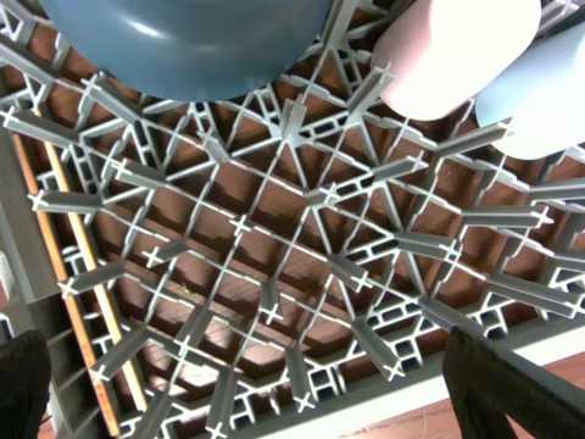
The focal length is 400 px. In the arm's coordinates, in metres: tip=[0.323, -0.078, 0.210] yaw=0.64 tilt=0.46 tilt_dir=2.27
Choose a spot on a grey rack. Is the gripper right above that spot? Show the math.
Grey rack: pixel (278, 244)
Spot straight below the gripper: (259, 270)
Error right in the picture ≈ 0.015 m
Error up in the picture ≈ 0.020 m
Picture right, in the arm's axes = (cos(yaw), sin(yaw)) = (cos(0.64), sin(0.64)) = (0.802, 0.597)
Picture up, in the arm's axes = (-sin(yaw), cos(yaw)) = (-0.597, 0.802)
Move = error right · picture right + error up · picture up = 0.015 · (0.802, 0.597) + 0.020 · (-0.597, 0.802) = (0.000, 0.025) m
Goal = tip + move = (0.323, -0.078) + (0.000, 0.025) = (0.323, -0.053) m
Distance to move = √(0.000² + 0.025²) = 0.025 m
Lined up (within 0.02 m)? 0.025 ≥ 0.02, so no
